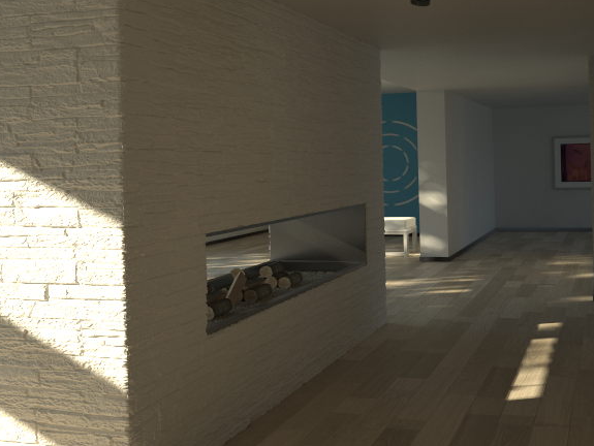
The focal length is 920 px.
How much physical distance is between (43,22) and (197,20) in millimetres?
688

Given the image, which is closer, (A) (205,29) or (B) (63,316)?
(B) (63,316)

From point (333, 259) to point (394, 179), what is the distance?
26.4 feet

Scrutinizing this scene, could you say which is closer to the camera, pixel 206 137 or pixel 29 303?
pixel 29 303

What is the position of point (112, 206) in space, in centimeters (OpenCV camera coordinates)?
(-62, -5, 306)

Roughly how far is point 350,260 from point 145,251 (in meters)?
3.11

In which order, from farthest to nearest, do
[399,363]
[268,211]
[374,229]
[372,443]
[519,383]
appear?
[374,229] → [399,363] → [519,383] → [268,211] → [372,443]

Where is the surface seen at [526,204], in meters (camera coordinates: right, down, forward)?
(3.61, -0.29, 14.56)

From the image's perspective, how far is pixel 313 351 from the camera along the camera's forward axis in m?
4.98

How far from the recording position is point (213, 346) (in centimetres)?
373

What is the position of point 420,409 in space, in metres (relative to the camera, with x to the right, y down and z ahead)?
(0.57, 0.86, 4.33)

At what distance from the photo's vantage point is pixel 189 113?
3516 millimetres

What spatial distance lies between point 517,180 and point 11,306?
12257 mm

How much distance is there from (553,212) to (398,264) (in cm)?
508

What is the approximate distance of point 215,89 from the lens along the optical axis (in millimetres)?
3750

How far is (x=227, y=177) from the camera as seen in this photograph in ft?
12.8

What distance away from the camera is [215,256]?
38.3 feet

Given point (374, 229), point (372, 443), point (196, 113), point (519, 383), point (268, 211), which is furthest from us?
point (374, 229)

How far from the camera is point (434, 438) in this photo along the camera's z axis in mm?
3886

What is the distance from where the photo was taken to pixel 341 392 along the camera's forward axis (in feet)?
15.3

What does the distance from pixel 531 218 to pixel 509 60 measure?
7472mm

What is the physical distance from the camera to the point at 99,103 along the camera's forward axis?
304 cm

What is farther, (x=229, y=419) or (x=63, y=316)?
(x=229, y=419)
